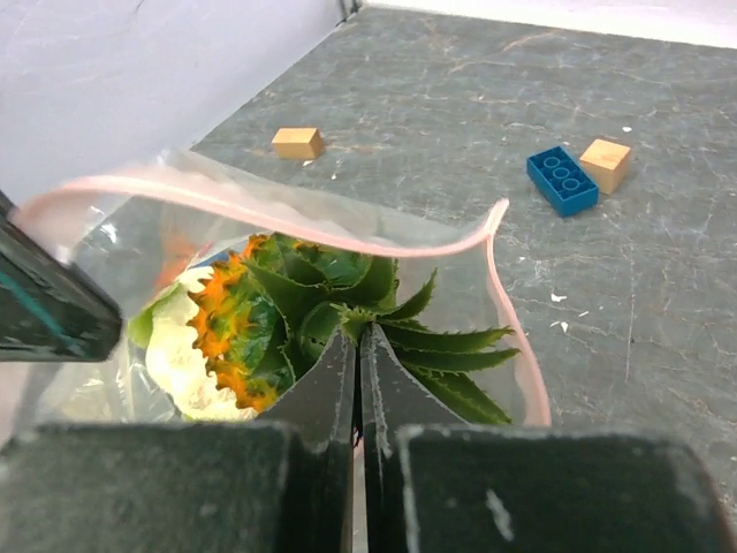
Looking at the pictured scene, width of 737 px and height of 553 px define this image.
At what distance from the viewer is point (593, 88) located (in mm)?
510

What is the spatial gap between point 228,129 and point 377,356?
60.3 centimetres

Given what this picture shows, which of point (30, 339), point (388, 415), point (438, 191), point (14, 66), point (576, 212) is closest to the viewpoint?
point (388, 415)

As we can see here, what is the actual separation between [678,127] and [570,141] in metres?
0.091

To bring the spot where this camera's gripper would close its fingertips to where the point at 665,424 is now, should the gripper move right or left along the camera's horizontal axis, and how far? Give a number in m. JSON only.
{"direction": "right", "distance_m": 0.182}

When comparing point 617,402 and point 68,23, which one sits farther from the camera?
point 68,23

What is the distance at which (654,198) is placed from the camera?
405 mm

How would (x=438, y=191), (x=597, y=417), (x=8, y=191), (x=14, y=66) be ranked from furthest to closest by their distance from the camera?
(x=8, y=191)
(x=14, y=66)
(x=438, y=191)
(x=597, y=417)

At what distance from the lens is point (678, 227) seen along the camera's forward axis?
38.2 cm

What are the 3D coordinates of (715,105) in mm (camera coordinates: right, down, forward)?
(315, -155, 451)

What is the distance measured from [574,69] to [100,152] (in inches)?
22.97

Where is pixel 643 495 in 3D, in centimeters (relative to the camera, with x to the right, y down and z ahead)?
(1.7, 1.4, 3.1)

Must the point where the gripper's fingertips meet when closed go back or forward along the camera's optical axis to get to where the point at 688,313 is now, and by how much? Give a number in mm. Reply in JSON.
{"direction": "forward", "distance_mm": 189}

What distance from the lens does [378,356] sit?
0.113 meters

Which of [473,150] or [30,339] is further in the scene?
[473,150]

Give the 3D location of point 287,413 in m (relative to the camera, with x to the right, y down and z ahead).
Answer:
(-0.014, 0.023, 0.083)

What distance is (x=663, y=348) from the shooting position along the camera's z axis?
0.328 metres

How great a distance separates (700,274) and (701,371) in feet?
0.256

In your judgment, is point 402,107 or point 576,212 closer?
point 576,212

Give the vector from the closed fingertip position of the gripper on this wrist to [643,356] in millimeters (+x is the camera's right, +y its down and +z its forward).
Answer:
(185, 36, 180)

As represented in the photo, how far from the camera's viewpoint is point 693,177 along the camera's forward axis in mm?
407

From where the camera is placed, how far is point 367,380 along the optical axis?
10.0cm

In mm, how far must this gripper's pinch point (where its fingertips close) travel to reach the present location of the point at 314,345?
14

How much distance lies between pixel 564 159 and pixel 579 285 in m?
0.125

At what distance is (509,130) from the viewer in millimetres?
502

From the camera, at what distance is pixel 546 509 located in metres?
0.031

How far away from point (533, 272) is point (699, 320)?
11.4 centimetres
